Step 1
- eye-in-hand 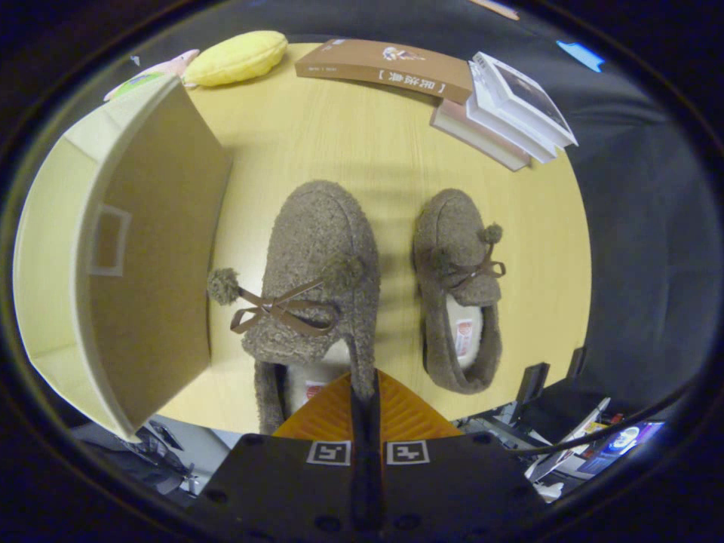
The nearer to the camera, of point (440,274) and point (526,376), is point (440,274).
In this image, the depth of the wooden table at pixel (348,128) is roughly 27 cm.
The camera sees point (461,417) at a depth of 27 cm.
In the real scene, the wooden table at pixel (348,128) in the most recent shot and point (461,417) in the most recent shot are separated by 47 cm, point to point.
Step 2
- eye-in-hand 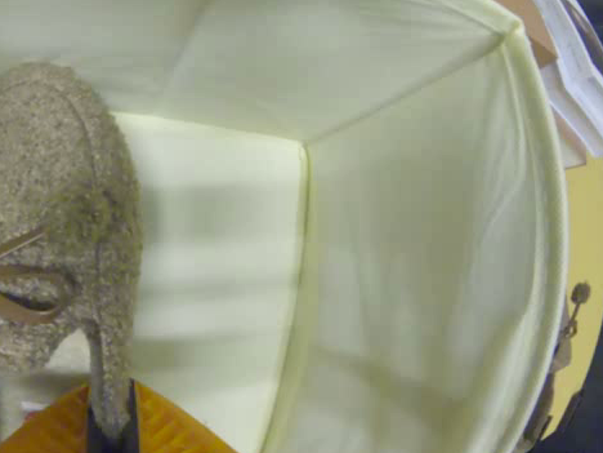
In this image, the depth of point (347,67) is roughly 17 cm.
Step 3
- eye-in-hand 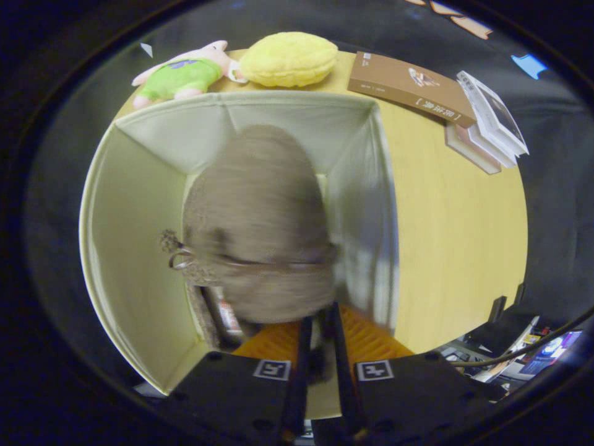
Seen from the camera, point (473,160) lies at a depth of 30 cm.
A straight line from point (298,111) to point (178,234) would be 22 cm long.
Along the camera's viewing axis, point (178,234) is 23 cm out.
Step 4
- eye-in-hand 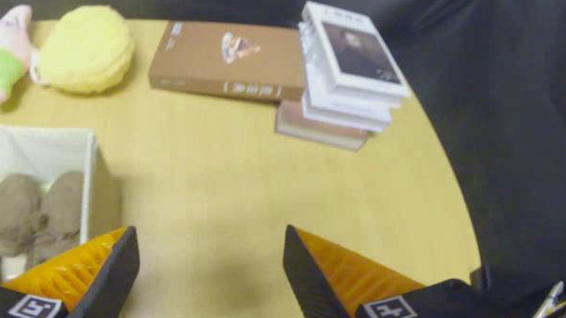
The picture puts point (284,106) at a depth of 51 cm.
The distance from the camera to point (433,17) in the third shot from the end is 13 cm.
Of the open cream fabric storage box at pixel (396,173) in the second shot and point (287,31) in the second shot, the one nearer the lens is point (287,31) in the second shot.
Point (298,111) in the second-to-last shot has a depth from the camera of 12 cm.
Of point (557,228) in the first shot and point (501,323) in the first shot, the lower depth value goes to point (501,323) in the first shot.
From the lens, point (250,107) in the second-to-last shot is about 12 cm away.
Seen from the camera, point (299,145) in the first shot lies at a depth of 25 cm.
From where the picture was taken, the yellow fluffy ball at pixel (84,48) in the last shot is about 37 cm away.
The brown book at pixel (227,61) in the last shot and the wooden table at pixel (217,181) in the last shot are 24 cm apart.
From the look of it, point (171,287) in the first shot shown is 14 cm from the camera.
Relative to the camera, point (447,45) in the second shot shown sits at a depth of 14 cm.
